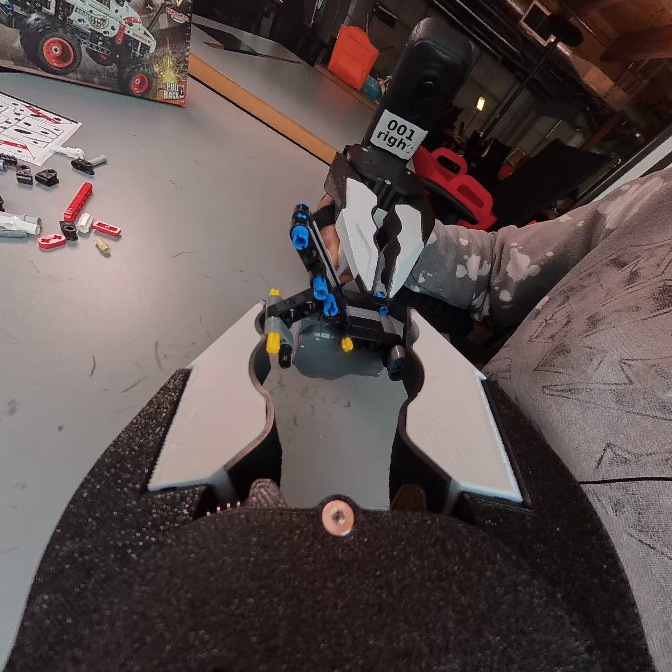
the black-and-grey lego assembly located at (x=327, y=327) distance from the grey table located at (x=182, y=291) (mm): 163
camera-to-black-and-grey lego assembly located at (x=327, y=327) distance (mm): 122
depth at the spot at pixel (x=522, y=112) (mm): 4673
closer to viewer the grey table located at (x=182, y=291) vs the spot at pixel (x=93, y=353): spot at pixel (x=93, y=353)
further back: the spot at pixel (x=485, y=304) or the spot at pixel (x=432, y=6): spot at pixel (x=432, y=6)
